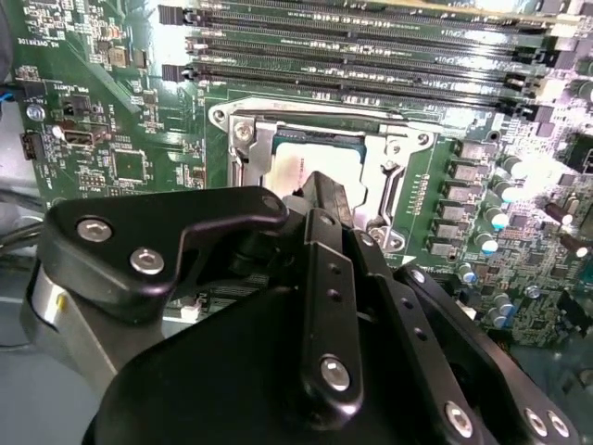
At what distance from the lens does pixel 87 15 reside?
0.504 ft

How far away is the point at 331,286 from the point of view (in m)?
0.088

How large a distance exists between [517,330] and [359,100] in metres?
0.170

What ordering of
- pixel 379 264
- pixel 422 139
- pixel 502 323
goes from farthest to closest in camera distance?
1. pixel 502 323
2. pixel 422 139
3. pixel 379 264

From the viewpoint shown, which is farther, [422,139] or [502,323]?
[502,323]

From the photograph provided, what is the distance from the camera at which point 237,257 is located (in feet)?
0.366

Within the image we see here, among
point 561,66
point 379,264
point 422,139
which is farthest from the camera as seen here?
point 422,139

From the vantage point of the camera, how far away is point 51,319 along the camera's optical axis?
0.077 m

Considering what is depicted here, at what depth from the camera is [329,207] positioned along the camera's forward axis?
0.138 meters

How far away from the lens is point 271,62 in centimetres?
15.6

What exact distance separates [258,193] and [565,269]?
0.593 feet

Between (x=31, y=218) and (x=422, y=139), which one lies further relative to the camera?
(x=31, y=218)

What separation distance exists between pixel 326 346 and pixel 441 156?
0.437ft

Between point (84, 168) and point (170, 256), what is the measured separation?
0.457 ft

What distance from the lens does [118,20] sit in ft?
0.506

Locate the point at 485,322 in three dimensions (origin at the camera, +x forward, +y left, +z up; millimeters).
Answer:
(218, -113, -61)

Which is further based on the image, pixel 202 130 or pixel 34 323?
pixel 202 130

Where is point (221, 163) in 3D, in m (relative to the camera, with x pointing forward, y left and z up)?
(0.181, 0.036, 0.027)

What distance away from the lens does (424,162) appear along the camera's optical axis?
17.5 centimetres

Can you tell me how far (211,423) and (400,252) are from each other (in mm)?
159

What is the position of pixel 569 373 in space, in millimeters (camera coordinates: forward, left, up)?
(186, -140, -79)

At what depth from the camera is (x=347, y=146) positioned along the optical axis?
0.167m

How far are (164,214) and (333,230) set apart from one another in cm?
5.3
